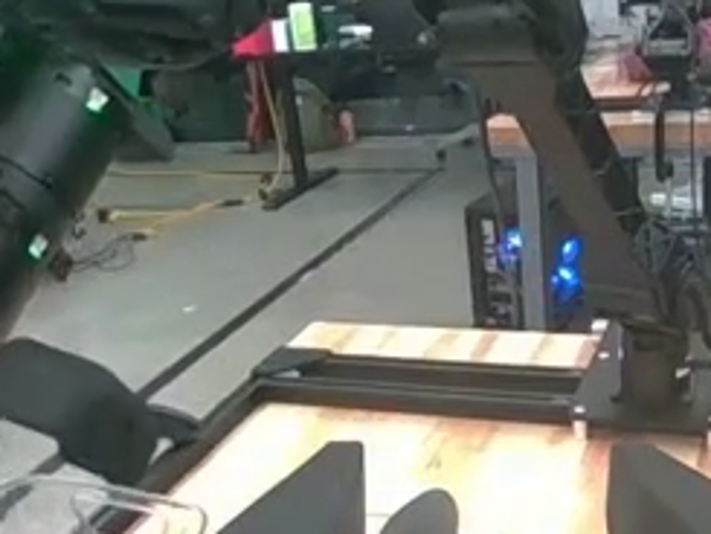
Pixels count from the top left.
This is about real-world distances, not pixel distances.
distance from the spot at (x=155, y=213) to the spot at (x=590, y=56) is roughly 3.33 m
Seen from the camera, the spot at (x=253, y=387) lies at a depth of 0.91 m.
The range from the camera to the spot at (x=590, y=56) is 2.38 m.
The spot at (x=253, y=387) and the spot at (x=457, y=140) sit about 4.88 m from each other.
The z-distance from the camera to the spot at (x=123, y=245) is 4.70 m.
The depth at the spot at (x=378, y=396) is 0.87 m.
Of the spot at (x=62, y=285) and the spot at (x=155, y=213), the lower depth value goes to the spot at (x=62, y=285).
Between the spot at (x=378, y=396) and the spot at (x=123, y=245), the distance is 4.01 m.
